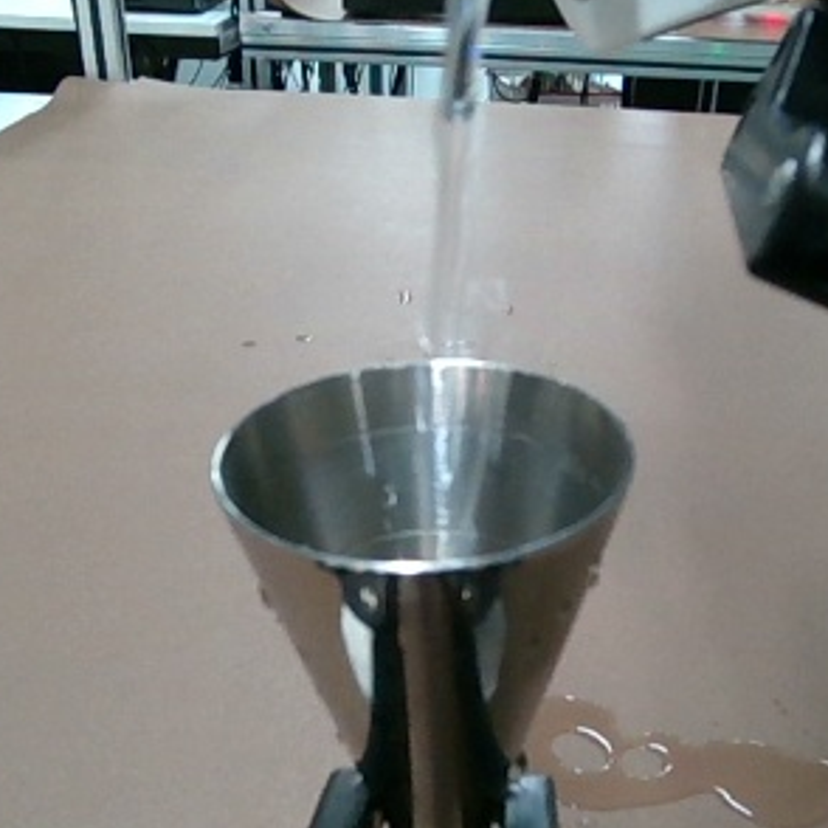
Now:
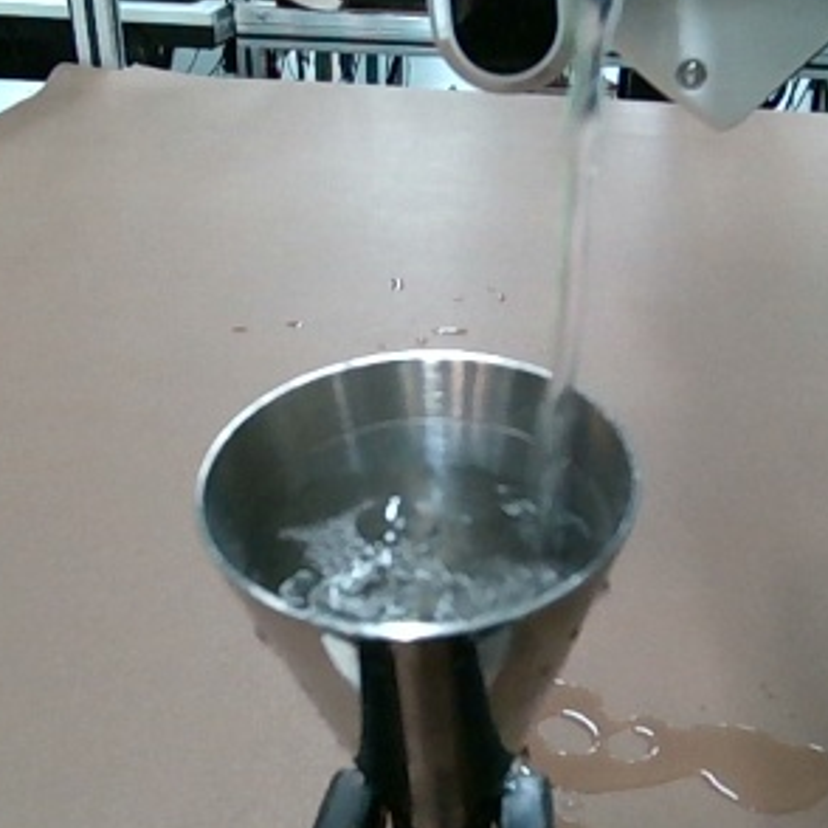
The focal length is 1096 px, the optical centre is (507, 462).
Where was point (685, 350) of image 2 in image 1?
[693, 362]
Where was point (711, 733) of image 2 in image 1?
[724, 749]
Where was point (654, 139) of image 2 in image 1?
[660, 149]
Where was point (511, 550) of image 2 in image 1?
moved
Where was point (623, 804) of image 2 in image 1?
[638, 821]
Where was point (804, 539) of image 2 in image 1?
[814, 552]
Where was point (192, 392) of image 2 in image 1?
[203, 408]
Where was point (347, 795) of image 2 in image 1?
on the gripper
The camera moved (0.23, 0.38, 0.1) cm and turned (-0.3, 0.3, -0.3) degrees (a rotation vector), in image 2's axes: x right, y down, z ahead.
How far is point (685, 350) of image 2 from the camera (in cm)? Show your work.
Same point in image 1: (693, 362)
Lens distortion: small
Corrected for the turn = (693, 362) rotated by (0.3, -0.3, 0.3) degrees = (688, 357)
Parallax in y = 357 - 350 = 7 px, too small to triangulate
Estimated depth ≈ 61.5 cm
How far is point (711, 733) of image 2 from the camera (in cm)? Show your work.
Same point in image 1: (724, 749)
Lens distortion: small
Corrected for the turn = (724, 749) rotated by (0.3, -0.3, 0.3) degrees = (716, 744)
Parallax in y = 744 - 733 = 11 px
Pixels from centre = 744 - 462 = 282 px
Depth = (focal length * move down - pixels from centre * move ahead) / parallax = (1096 * 0.38 - 282 * 0.1) / 11 = (416.48 - 28.2) / 11 = 388.28 / 11 = 35.3 cm
